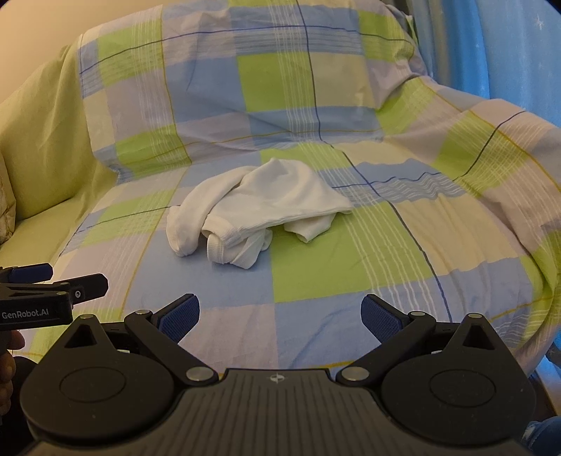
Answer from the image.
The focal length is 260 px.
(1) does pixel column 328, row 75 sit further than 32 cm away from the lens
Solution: Yes
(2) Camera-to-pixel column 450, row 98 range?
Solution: 38.5 cm, roughly.
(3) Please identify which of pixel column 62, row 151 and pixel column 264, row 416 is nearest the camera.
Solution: Pixel column 264, row 416 is the nearer one.
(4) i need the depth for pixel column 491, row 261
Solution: Roughly 23.7 cm.
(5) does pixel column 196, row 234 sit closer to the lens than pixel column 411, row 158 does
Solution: Yes
